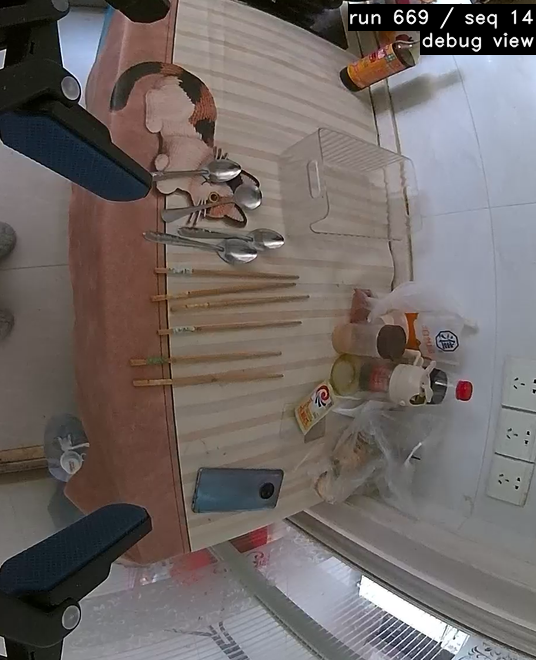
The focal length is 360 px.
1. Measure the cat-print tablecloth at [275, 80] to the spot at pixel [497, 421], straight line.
About 70.6 centimetres.
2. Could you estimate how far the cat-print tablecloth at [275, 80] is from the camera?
About 52.5 centimetres.
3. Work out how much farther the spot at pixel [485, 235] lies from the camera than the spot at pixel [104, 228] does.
About 13.7 centimetres.
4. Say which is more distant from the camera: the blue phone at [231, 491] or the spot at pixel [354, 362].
The spot at pixel [354, 362].
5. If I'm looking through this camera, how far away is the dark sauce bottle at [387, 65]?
About 53.2 centimetres.
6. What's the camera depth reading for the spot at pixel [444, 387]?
About 52.8 centimetres.
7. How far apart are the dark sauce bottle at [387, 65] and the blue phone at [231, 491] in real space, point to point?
About 80.7 centimetres.
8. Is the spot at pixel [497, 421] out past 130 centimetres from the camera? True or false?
False.
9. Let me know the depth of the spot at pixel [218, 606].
About 48.5 centimetres.
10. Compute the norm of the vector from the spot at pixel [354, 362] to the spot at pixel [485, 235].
About 33.1 centimetres.
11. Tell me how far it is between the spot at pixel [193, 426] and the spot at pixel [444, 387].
About 39.3 centimetres.
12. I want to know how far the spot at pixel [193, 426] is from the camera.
About 47.2 centimetres.
